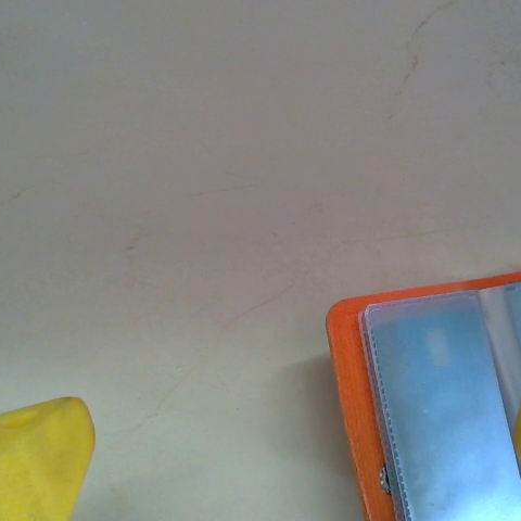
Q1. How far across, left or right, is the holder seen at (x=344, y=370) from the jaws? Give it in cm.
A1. It's 1.2 cm right.

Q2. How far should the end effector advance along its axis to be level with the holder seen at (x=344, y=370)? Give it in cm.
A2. 2.5 cm from the fingertips.

